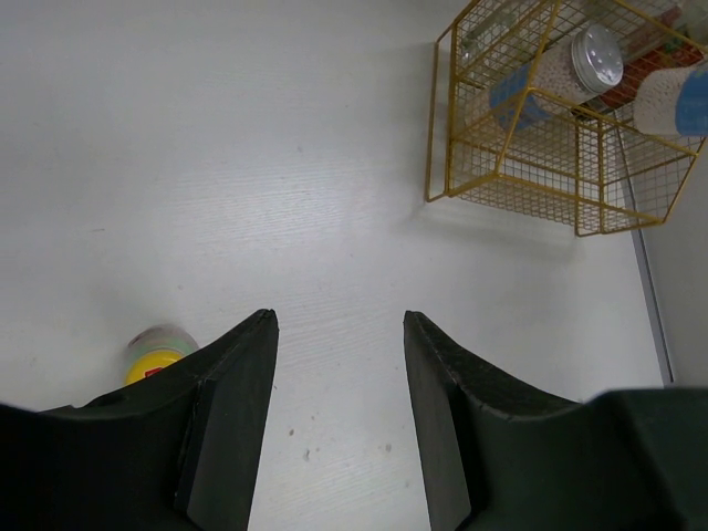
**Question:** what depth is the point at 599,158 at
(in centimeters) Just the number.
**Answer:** 61.7

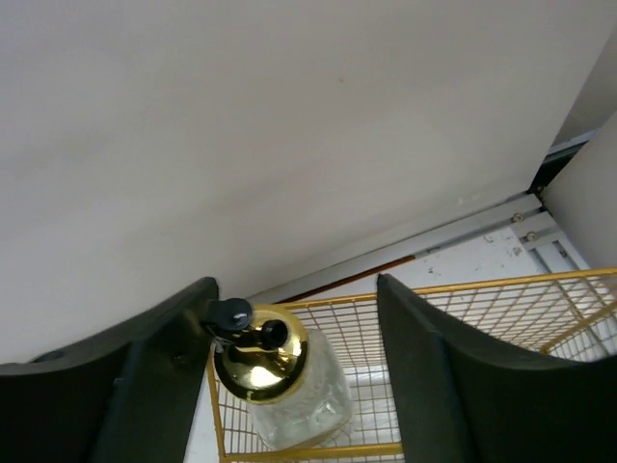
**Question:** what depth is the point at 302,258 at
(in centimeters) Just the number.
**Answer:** 44.0

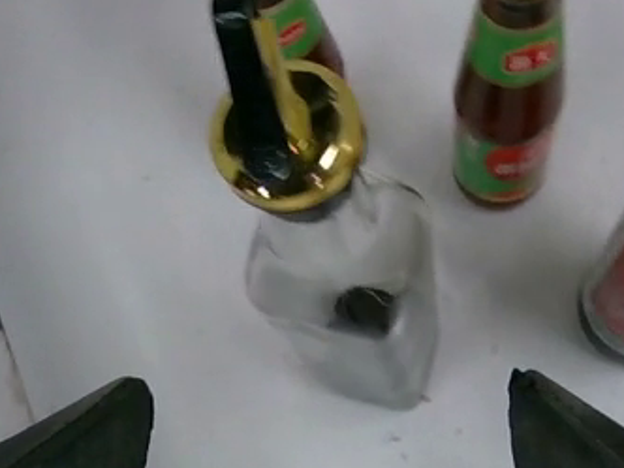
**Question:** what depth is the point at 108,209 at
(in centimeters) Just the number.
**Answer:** 47.3

